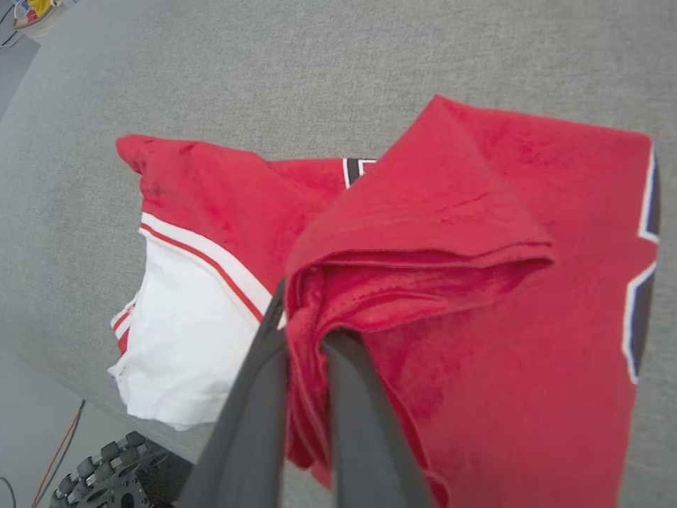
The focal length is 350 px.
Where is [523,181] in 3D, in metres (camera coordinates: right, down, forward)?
(0.079, -0.031, 0.159)

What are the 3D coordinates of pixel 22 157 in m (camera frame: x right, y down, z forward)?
(-0.367, -0.113, 0.352)

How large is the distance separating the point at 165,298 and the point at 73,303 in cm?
12.9

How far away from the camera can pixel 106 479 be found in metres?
0.42

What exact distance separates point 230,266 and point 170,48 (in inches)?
9.41

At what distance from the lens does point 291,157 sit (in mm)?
217

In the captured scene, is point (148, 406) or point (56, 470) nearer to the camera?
point (148, 406)

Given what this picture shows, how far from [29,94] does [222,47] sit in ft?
1.15

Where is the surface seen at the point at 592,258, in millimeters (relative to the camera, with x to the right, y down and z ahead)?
(104, 2, 153)

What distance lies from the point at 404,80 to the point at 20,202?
16.13 inches

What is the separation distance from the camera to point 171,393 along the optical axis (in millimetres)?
201

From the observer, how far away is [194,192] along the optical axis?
20.5 cm

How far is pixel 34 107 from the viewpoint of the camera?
0.38 m

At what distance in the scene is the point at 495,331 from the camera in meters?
0.15

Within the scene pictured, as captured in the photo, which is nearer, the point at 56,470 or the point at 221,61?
the point at 221,61

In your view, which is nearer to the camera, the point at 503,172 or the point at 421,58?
the point at 503,172

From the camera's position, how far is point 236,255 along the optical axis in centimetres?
19.7

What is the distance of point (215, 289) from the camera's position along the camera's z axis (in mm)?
202

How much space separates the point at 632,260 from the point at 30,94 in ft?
2.05

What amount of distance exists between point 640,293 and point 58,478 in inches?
40.74

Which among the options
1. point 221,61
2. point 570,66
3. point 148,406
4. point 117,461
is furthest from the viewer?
point 117,461

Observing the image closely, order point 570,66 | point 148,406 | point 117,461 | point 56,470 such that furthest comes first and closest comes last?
point 56,470, point 117,461, point 148,406, point 570,66

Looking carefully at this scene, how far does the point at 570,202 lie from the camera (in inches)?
6.18
